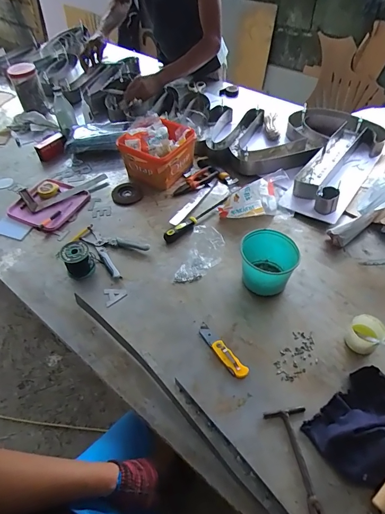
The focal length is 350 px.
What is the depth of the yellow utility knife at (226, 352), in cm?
73.1
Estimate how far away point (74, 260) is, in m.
0.83
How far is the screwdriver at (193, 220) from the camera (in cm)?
96.7
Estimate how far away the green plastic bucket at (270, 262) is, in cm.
81.5
